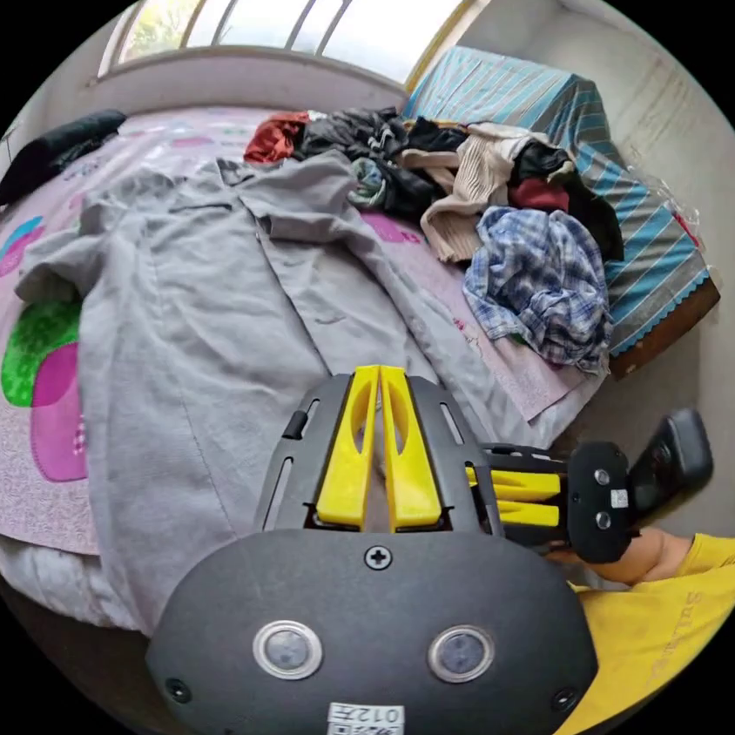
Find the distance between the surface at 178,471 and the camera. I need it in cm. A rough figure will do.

About 14 centimeters

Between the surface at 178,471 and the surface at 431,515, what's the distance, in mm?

About 187 millimeters

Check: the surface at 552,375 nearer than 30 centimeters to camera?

No

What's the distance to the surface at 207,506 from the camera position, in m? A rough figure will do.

About 0.14 meters

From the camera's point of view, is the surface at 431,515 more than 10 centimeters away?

No

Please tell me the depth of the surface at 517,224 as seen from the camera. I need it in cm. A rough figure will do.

About 49 centimeters

